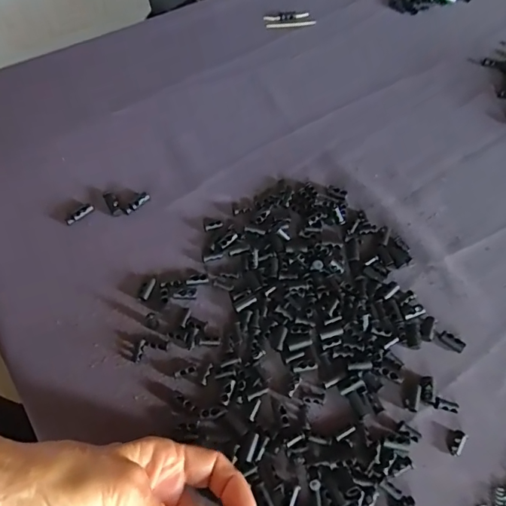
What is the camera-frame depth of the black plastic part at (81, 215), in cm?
36.9
